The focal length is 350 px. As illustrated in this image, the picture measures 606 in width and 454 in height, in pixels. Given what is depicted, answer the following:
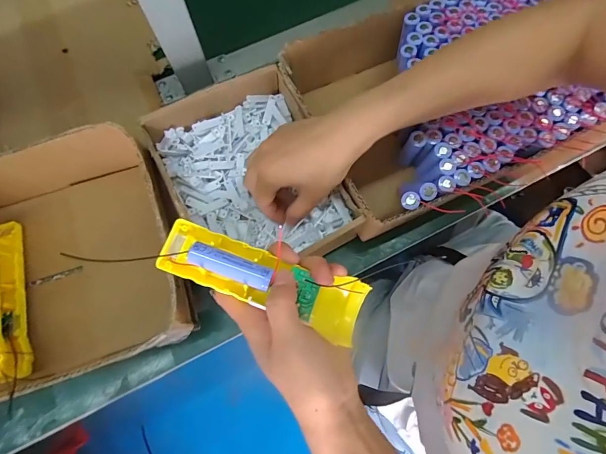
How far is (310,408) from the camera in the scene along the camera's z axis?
0.24m

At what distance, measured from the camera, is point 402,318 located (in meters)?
0.47

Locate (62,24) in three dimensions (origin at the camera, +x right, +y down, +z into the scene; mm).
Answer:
(-330, -277, 482)

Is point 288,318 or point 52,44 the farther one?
point 52,44

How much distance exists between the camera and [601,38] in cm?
26.9

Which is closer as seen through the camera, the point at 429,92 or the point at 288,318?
the point at 288,318

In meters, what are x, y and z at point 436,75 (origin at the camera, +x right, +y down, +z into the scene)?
(0.115, -0.130, 0.302)

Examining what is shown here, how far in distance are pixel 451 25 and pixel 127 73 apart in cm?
41.1

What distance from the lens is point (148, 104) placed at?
45.1 centimetres

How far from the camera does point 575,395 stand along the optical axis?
18.0 cm

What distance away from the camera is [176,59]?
1.316ft

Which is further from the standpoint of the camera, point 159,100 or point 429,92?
point 159,100

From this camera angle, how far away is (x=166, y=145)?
39.5 cm

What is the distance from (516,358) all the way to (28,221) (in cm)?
47.9

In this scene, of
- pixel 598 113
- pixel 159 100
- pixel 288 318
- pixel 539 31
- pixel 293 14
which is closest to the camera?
pixel 288 318

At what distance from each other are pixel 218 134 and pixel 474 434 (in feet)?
1.19

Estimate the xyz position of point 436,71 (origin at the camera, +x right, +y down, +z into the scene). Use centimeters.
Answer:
(11.5, -13.4, 30.3)

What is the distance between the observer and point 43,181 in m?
0.39

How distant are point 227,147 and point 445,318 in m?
0.32

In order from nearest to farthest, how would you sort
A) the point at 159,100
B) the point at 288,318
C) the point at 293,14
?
the point at 288,318 → the point at 159,100 → the point at 293,14

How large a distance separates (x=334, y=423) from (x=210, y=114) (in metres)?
0.34

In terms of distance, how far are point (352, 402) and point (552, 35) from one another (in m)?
0.33

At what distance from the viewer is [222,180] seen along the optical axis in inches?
16.27
